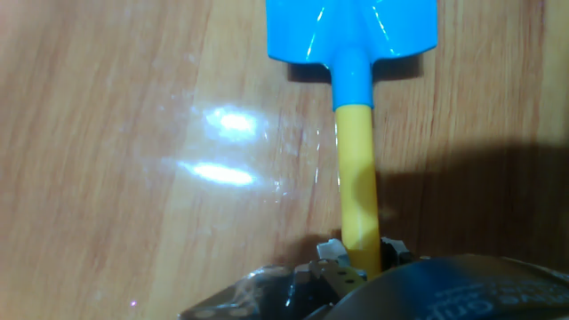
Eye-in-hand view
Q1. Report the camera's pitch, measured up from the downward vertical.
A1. 2°

